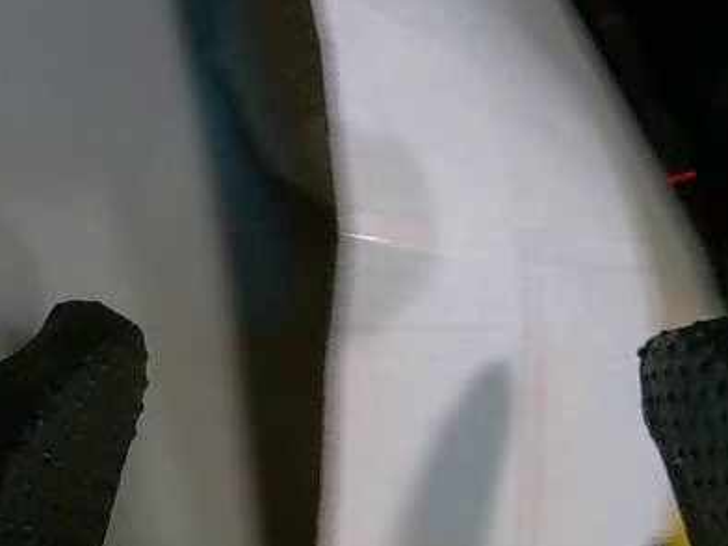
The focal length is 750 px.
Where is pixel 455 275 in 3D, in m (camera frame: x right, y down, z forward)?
(0.013, 0.000, 0.112)

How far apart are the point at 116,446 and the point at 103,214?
0.144 ft

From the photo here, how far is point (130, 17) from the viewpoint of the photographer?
13.6 cm

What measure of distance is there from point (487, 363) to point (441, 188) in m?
0.027

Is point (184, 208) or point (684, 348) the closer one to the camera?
point (684, 348)

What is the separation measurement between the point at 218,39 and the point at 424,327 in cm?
8.5

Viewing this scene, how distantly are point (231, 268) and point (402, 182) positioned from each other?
0.137 ft

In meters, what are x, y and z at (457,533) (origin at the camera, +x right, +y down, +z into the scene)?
(0.013, 0.037, 0.107)

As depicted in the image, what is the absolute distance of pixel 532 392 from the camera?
0.125 meters

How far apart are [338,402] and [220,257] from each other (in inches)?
1.93

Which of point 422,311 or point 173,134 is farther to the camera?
point 173,134

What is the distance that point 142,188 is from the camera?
0.123 metres

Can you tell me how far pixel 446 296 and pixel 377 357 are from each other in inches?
0.69

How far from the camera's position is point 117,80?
0.127 m

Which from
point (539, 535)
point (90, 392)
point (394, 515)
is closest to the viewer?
point (90, 392)

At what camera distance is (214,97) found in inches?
5.80

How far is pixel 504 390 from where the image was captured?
4.68 inches

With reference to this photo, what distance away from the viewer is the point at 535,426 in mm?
125

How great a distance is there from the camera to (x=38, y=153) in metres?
0.108

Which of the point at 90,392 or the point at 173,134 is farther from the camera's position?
the point at 173,134

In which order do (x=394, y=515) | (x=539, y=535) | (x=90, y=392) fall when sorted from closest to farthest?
(x=90, y=392) → (x=394, y=515) → (x=539, y=535)

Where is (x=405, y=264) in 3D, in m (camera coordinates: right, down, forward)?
(0.006, -0.001, 0.103)

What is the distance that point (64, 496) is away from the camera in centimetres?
7.0
